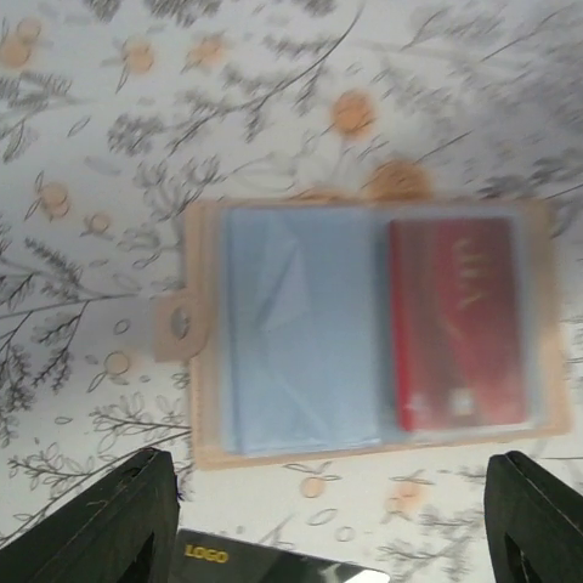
Estimate the physical length of the red card at (x=452, y=264) from the picture. Give it in centimetres.
8.8
Compute the depth of the black VIP card at (x=216, y=559) in camera coordinates. Give it in centimetres.
19.7
Measure the red card at (x=452, y=264) to the black VIP card at (x=216, y=559), straight line. Give it in centimetres.
15.0
